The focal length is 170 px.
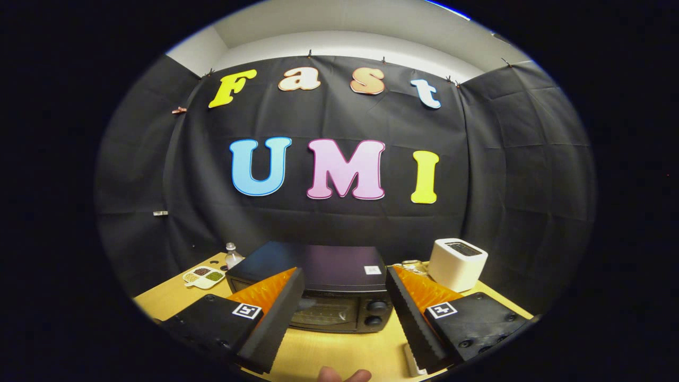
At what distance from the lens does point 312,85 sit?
73.3 cm

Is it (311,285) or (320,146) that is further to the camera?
(320,146)

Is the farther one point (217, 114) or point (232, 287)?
point (217, 114)

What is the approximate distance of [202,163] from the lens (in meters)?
0.681

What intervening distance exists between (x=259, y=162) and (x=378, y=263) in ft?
2.299

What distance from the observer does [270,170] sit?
733 millimetres

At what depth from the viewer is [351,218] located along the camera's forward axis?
2.529 feet

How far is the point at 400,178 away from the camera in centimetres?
78.8

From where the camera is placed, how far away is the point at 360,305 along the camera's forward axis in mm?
242

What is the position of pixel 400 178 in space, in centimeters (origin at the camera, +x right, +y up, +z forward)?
(26.5, 10.6, 78.8)

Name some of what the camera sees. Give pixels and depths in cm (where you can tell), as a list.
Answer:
- small divided dish (203, 276)
- white pop-up toaster (457, 263): 38.8 cm
- clear bottle (232, 255)
- wooden table (339, 347)
- black toaster oven (323, 278): 28.1 cm

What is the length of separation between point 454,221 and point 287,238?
88.4 cm

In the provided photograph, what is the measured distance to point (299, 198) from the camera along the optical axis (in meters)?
0.751

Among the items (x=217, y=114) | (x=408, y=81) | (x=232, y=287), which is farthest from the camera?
(x=408, y=81)

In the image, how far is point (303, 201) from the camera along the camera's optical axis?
2.469 ft

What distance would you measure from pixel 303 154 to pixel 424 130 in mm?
642

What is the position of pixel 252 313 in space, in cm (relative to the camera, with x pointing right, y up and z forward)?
(-4.7, -6.7, 5.9)

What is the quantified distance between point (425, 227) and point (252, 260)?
785 mm
